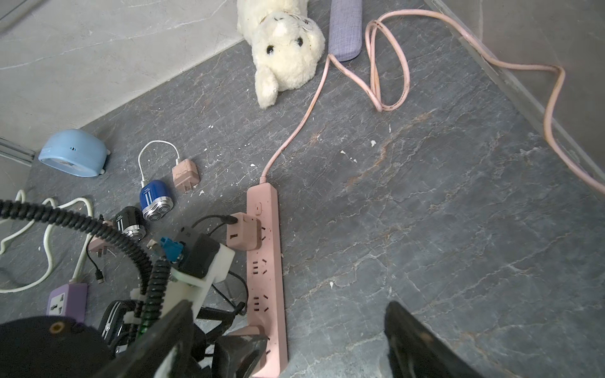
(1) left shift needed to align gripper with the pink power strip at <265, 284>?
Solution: Yes.
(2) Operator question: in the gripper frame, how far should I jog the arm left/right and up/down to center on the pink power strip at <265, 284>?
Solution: Left by 36 millimeters, down by 145 millimeters.
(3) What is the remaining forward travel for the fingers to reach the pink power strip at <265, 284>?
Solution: 138 millimeters.
